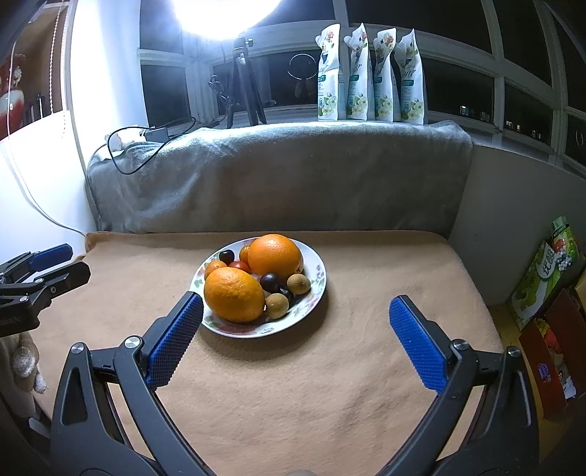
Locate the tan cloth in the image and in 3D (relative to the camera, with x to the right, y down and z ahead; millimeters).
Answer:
(293, 385), at (-1, 150, 183)

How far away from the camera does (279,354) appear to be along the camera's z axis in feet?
0.71

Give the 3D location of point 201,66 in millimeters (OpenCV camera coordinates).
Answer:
(-462, -822, 833)

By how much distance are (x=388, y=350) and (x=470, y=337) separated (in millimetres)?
110

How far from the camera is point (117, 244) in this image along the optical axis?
0.42 metres

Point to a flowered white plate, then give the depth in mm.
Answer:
(318, 273), 283 mm

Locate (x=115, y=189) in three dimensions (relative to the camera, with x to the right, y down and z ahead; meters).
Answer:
(-0.414, -0.098, 0.394)

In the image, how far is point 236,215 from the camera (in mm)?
373

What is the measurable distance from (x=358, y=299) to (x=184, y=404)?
0.793 feet

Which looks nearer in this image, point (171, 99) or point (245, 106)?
point (245, 106)

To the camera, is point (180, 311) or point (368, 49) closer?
point (180, 311)

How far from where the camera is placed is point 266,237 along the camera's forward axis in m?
0.29

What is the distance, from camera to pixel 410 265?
0.30 m

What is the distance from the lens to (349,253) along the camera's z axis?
1.110ft

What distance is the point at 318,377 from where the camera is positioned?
188mm

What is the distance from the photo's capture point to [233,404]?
6.50 inches

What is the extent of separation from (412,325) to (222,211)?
34.1cm

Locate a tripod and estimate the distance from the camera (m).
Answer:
(244, 84), 0.361 m

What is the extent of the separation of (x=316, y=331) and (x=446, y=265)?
224 mm

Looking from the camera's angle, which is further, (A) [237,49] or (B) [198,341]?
(A) [237,49]

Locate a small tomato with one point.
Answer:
[240,266]
